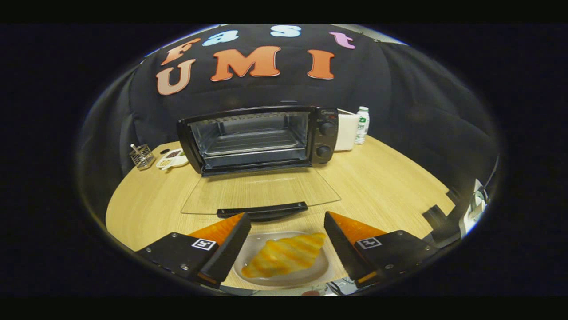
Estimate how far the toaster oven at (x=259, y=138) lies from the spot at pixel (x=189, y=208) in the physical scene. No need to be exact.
28 centimeters
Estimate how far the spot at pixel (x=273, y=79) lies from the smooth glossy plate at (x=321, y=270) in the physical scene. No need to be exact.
89 centimeters
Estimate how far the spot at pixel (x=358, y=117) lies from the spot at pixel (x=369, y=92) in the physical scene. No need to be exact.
65 centimeters
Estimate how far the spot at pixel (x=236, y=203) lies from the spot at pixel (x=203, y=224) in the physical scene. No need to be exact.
8 centimeters
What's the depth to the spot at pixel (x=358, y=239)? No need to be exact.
9 centimeters
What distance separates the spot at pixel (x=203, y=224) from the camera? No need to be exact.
21 centimeters
